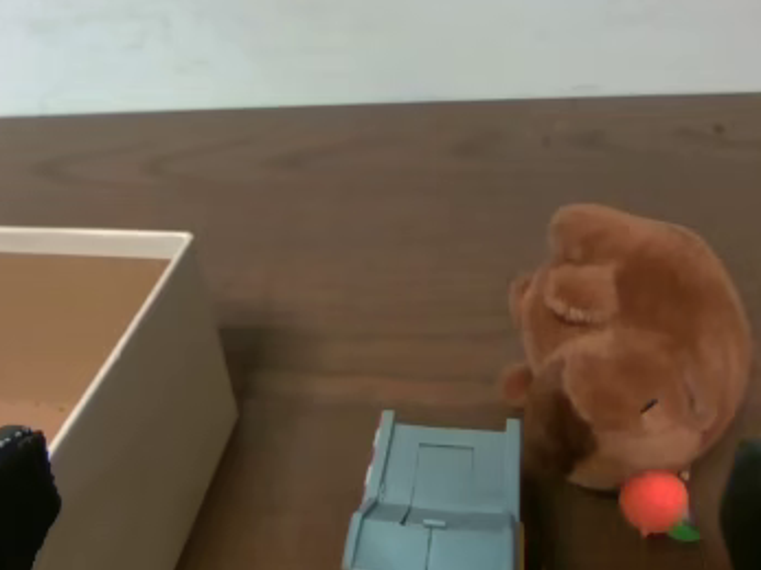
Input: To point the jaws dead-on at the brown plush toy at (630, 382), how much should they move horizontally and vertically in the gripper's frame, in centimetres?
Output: right 8.7 centimetres, down 7.9 centimetres
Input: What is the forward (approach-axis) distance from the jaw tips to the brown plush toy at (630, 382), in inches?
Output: about 5.1 inches
